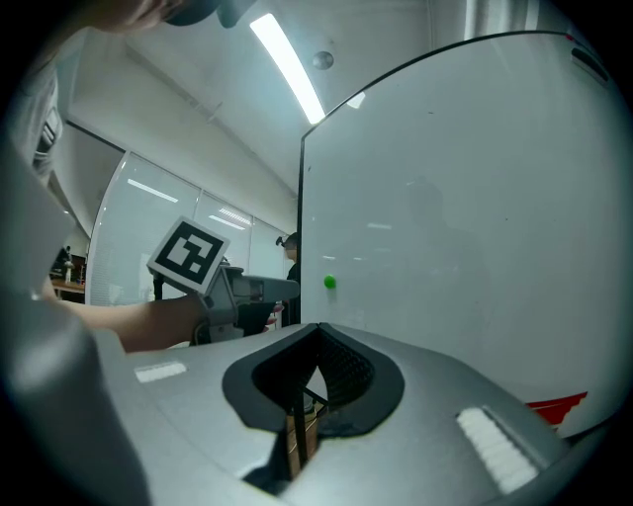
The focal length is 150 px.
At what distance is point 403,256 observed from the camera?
23.5 cm

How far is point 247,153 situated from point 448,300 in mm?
3371

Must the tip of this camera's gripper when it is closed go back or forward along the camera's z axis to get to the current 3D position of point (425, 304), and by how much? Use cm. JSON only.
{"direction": "forward", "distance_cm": 8.8}

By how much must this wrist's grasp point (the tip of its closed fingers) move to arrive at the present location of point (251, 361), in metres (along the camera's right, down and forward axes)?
(-0.023, -0.002, -0.050)

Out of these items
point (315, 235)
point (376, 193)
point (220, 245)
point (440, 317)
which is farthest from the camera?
point (315, 235)

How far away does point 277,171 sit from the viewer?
9.570ft

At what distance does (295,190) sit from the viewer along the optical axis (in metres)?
3.600

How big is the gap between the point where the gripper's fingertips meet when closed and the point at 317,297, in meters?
0.268

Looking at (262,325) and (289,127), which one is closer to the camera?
(262,325)

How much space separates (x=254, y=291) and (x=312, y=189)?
14.68 inches

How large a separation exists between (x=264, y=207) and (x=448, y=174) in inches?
126.91

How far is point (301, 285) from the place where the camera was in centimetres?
42.1

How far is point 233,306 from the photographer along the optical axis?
5.22 inches

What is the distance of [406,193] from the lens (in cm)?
24.1

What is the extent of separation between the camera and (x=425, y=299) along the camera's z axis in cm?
19.6

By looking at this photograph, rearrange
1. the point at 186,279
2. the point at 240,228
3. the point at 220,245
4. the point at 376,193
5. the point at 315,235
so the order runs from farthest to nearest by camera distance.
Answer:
1. the point at 240,228
2. the point at 315,235
3. the point at 376,193
4. the point at 220,245
5. the point at 186,279

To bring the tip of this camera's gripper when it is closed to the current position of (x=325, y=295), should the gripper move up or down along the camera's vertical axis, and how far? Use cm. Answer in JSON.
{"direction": "down", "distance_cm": 5.5}

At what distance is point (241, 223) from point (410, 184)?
9.106 ft

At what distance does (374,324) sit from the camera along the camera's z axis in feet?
0.823

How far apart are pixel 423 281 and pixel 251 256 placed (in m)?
2.887

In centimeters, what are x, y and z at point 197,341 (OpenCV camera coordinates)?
(-13.0, 9.8, 12.0)

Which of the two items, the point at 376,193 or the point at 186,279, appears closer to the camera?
the point at 186,279

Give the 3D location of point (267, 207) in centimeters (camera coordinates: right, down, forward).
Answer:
(-109.7, -94.8, 307.6)

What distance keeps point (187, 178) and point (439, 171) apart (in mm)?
2596

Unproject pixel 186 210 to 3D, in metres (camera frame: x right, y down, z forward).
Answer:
(-1.794, -0.556, 1.611)

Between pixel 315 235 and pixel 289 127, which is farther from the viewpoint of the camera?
pixel 289 127

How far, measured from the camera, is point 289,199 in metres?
3.758
